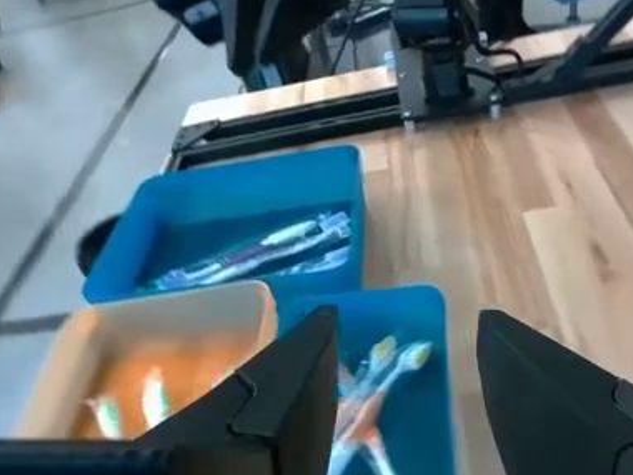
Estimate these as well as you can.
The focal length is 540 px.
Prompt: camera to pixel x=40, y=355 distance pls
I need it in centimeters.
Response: 184.8 cm

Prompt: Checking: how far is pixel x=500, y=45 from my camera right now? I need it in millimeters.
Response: 773 mm

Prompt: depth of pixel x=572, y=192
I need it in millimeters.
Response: 519 mm

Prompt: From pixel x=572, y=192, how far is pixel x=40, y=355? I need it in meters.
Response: 1.820 m

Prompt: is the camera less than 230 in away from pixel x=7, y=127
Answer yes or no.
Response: yes

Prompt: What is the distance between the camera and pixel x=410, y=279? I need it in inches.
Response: 19.5 in

